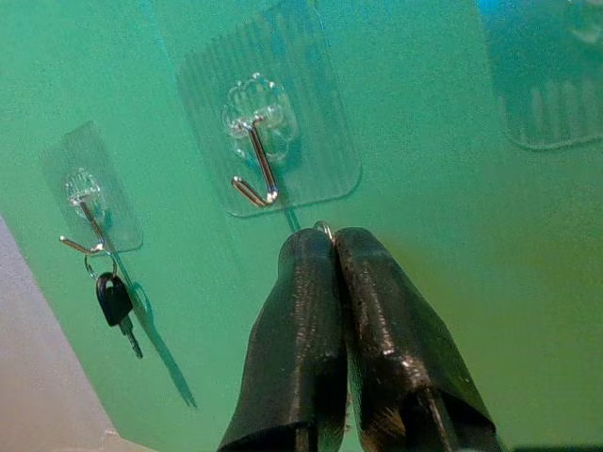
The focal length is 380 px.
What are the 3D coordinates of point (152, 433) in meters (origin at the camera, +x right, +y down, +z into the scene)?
(-0.088, 0.125, 0.225)

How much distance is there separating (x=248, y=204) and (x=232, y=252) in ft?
0.071

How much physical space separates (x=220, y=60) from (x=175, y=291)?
0.321 ft

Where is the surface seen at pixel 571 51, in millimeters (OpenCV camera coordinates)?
(53, -33, 75)

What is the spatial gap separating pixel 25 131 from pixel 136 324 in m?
0.107

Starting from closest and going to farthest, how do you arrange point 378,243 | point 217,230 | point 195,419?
point 378,243 → point 217,230 → point 195,419

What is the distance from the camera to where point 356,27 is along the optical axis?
94 mm

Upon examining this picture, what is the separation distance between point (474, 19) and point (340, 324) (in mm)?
70

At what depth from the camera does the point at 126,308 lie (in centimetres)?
18.4

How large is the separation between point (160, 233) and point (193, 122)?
5.2 centimetres

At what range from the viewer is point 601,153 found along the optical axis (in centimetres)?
7.8

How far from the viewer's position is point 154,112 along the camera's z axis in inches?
5.36

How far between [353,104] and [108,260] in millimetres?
144

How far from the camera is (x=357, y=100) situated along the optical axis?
0.099m

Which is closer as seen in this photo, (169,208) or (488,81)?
(488,81)

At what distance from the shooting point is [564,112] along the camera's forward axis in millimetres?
78

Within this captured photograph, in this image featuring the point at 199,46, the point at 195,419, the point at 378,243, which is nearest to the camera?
the point at 378,243

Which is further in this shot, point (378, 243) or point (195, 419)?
point (195, 419)

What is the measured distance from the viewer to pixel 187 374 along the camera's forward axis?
7.19 inches

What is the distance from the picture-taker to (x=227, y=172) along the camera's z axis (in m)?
0.128

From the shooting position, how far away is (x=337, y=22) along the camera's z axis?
9.5 cm

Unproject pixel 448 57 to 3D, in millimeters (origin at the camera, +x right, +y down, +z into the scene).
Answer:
(33, -37, 86)
